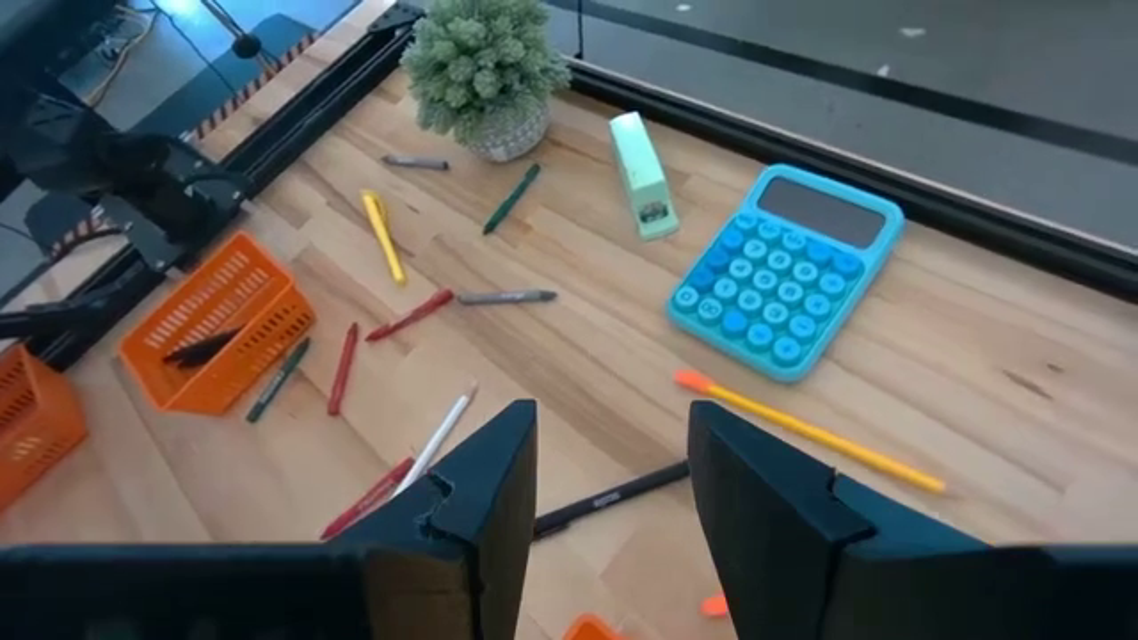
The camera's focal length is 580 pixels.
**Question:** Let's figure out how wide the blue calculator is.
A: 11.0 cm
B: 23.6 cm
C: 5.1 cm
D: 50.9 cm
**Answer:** A

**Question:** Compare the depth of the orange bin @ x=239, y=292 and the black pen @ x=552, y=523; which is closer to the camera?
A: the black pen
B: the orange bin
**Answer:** A

